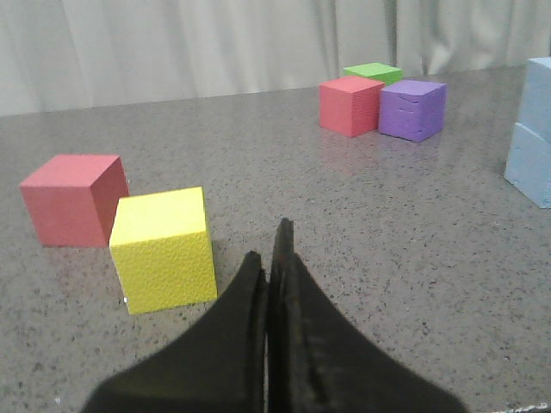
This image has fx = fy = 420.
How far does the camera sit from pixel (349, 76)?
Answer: about 23.2in
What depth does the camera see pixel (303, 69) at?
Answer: about 30.0in
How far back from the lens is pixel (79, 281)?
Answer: about 12.8in
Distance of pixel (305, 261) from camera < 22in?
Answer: yes
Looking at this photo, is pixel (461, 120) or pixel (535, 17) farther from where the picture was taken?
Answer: pixel (535, 17)
